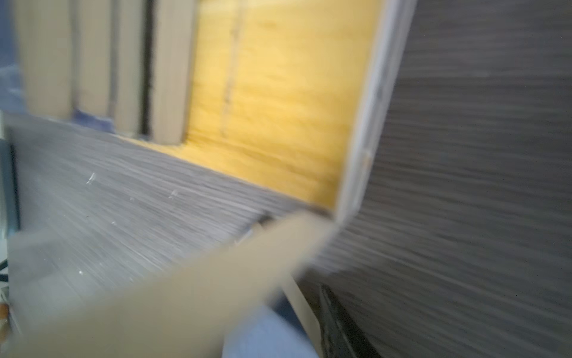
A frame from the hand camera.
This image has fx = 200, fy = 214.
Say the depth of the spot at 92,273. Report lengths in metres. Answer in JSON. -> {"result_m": 0.226}
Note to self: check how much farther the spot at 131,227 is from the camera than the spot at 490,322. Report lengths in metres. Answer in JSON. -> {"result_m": 0.110}
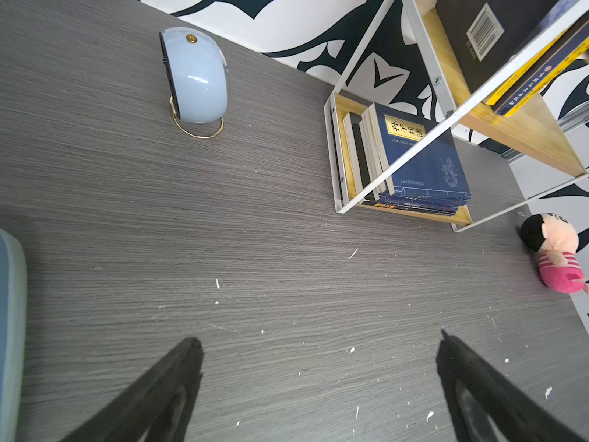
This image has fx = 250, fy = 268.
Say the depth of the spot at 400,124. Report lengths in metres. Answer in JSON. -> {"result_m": 0.355}
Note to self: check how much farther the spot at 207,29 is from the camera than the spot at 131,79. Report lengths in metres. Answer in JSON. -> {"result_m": 0.102}
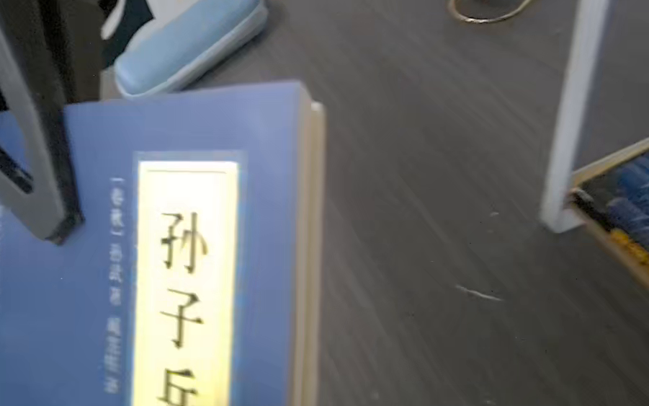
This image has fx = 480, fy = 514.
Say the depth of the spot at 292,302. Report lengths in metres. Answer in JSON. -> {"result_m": 0.098}
